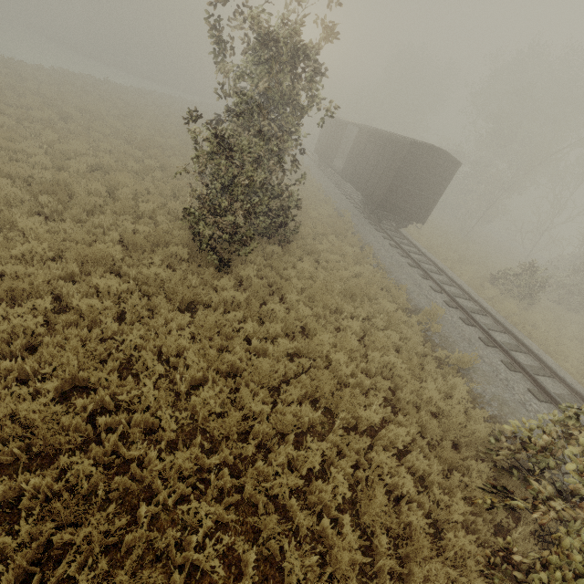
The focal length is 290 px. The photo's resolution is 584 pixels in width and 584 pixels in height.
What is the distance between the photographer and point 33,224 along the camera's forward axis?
22.2ft

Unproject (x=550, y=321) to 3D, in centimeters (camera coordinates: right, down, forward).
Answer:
(1327, 152, 1498)

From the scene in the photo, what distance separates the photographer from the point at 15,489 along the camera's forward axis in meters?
3.38

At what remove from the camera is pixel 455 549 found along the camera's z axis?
405 centimetres

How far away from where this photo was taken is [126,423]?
4.29 meters

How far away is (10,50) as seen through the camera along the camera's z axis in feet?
96.5

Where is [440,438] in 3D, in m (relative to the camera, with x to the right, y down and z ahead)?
(3.24, 3.20, 6.38)

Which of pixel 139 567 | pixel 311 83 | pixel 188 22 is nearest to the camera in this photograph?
pixel 139 567

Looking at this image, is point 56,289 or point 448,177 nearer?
point 56,289

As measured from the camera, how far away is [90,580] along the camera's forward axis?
2.93 meters

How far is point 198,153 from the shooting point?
21.3 ft

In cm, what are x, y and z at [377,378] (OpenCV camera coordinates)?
(204, 207, 700)

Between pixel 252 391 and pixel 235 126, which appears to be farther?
pixel 235 126

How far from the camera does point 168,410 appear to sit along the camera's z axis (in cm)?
436

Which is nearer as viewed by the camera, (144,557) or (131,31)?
(144,557)

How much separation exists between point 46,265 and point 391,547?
8.24 meters

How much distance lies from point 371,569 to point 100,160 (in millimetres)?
14737

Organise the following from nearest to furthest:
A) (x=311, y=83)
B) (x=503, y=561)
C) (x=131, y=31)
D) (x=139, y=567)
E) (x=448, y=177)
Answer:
(x=139, y=567), (x=503, y=561), (x=311, y=83), (x=448, y=177), (x=131, y=31)

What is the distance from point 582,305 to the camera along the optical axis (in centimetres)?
2039

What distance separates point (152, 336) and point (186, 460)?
273cm
